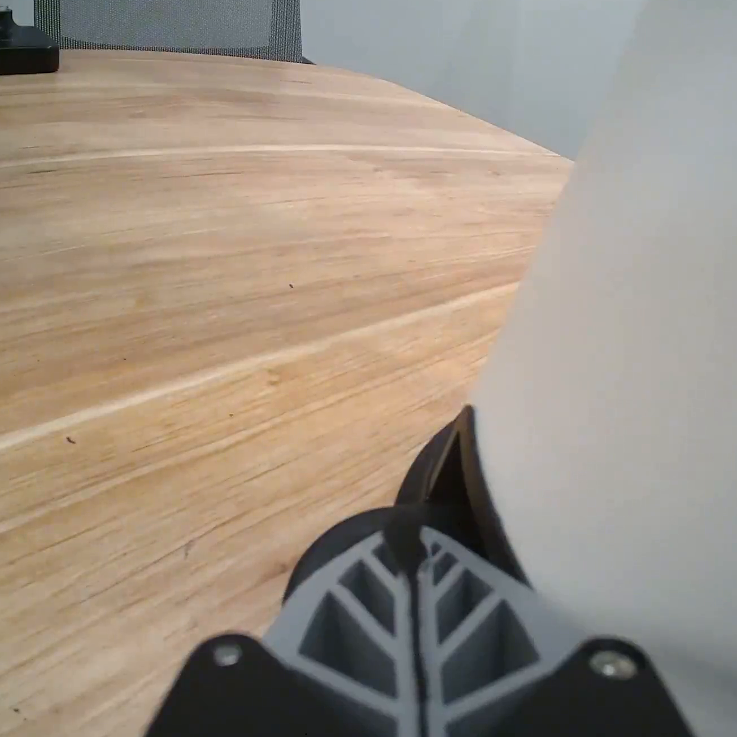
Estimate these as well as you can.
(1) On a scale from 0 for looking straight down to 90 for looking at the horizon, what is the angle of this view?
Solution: about 54°
